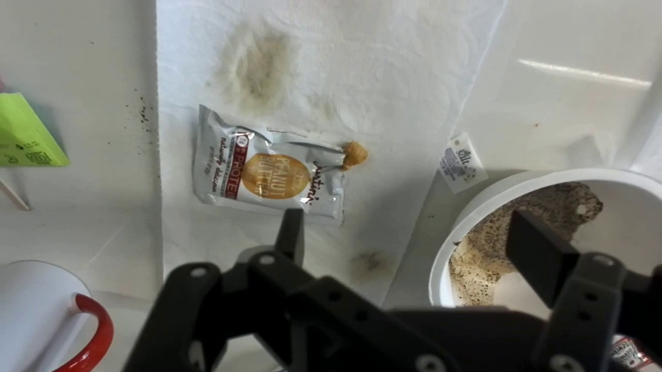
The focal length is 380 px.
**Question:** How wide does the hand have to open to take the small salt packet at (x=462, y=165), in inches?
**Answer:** About 1.0 in.

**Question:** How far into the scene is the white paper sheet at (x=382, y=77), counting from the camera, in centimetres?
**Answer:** About 22.6 cm.

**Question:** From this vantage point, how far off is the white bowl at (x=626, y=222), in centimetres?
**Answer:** About 24.7 cm.

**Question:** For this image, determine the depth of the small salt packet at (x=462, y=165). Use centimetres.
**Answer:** About 25.4 cm.

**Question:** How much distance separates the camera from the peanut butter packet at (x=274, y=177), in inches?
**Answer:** About 10.0 in.

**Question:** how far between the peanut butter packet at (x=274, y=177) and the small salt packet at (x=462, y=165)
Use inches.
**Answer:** About 5.0 in.

